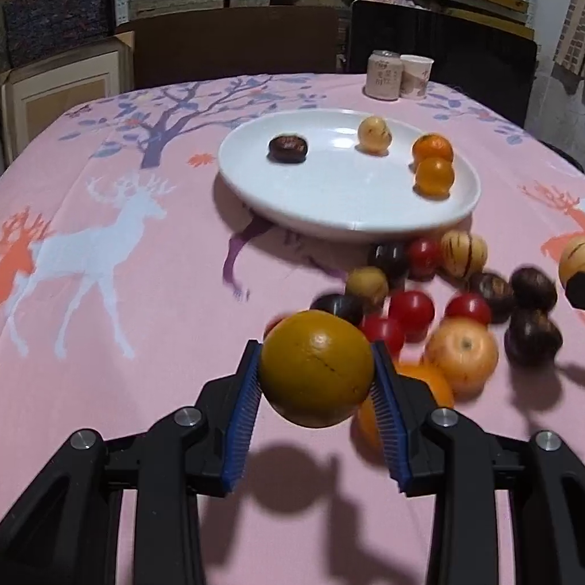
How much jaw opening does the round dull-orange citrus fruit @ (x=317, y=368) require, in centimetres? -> 3.5 centimetres.
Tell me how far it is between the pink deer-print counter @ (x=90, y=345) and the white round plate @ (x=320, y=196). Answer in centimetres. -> 22.9 centimetres.
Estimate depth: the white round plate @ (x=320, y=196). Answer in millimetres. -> 320 millimetres.
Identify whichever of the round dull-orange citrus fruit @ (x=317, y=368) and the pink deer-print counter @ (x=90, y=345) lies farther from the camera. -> The pink deer-print counter.
